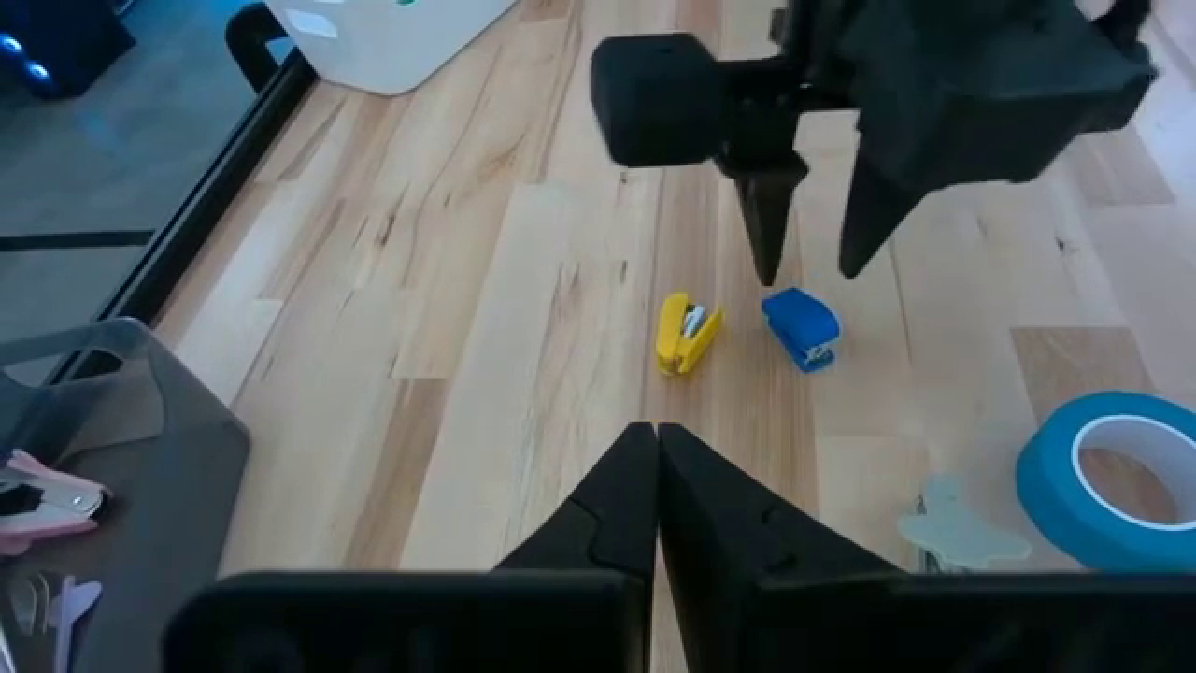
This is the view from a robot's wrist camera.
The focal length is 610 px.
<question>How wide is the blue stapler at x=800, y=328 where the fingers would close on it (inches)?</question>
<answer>1.0 in</answer>
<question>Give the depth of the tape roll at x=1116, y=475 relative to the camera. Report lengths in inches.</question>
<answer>9.0 in</answer>
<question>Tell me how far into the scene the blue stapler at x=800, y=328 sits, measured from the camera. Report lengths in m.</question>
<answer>0.273 m</answer>
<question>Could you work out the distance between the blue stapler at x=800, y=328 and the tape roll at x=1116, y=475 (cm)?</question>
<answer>12.9 cm</answer>
